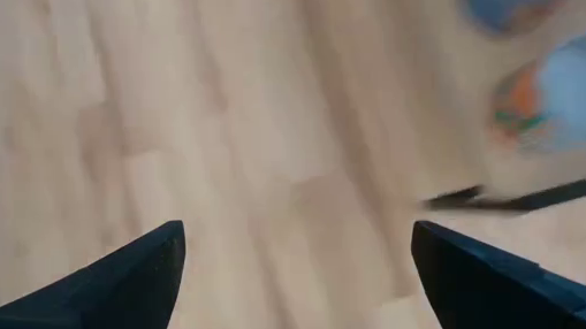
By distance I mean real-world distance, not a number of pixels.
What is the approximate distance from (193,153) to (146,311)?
36.3 cm

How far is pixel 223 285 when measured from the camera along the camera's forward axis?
41.1cm

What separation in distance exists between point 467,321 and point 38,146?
0.491m

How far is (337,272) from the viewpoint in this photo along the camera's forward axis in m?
0.413

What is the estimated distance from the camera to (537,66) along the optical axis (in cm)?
23.4

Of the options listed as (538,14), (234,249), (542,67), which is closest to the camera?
(542,67)

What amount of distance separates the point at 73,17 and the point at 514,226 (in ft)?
1.877

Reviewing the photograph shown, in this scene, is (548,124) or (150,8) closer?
(548,124)

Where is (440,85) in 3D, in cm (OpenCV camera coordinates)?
(16.6, -8.9, 43.7)

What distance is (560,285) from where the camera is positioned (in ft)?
0.230

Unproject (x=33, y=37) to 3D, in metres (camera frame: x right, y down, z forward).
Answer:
(-0.323, -0.159, 0.447)

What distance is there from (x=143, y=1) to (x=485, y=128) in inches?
15.95

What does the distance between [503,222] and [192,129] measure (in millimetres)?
362

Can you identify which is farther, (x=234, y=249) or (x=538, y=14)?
(x=234, y=249)

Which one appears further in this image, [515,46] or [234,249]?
[234,249]

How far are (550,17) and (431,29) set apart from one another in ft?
0.285

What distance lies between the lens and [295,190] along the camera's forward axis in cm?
42.3

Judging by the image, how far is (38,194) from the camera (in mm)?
423

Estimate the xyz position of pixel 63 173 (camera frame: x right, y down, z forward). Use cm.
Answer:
(-27.2, 1.0, 42.6)

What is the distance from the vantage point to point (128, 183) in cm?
42.4

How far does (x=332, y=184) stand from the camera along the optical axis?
42.4cm

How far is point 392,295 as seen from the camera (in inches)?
16.19

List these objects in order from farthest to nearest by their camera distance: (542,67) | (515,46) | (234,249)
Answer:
(234,249) > (515,46) > (542,67)
